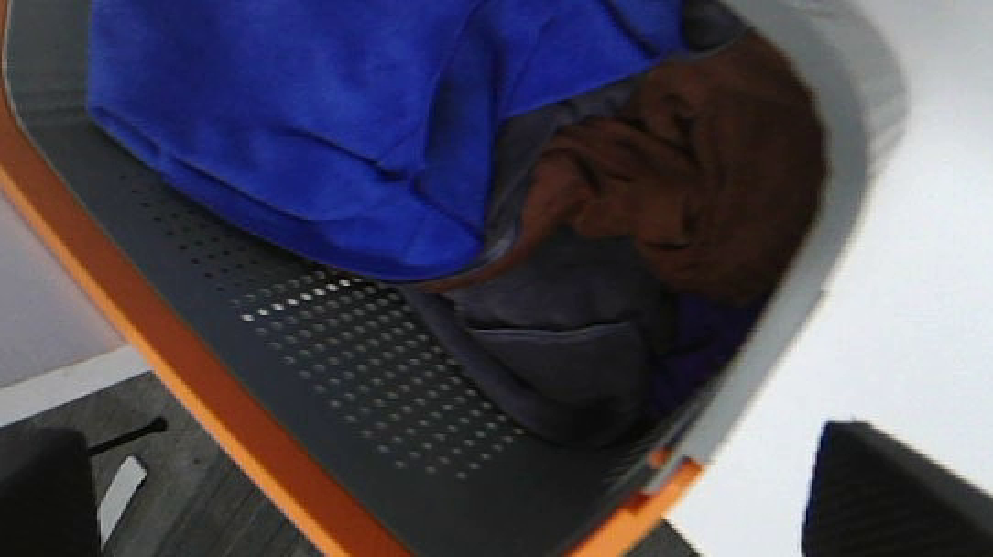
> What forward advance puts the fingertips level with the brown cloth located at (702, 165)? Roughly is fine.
Something like 11 inches.
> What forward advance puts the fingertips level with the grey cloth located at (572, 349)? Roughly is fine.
Something like 10 inches.
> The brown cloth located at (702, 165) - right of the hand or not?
Yes
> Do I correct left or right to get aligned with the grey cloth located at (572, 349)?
I'd say right.
